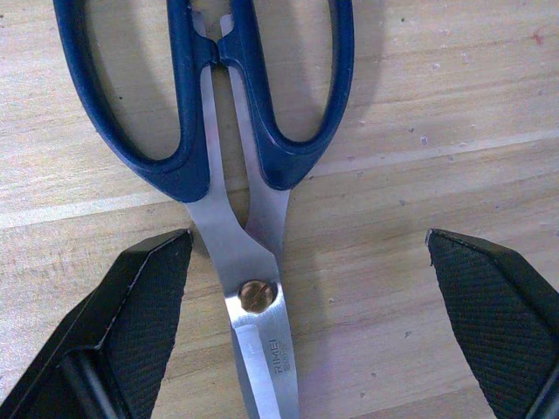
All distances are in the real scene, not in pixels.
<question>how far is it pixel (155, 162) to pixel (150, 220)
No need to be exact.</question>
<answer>2 cm.</answer>
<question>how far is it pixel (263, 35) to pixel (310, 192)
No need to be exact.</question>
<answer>5 cm.</answer>
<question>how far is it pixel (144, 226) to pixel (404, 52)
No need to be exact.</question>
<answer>10 cm.</answer>
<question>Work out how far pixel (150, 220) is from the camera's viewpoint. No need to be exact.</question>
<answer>10 cm.</answer>
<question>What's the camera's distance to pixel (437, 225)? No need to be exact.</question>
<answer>12 cm.</answer>
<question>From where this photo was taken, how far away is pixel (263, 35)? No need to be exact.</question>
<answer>10 cm.</answer>
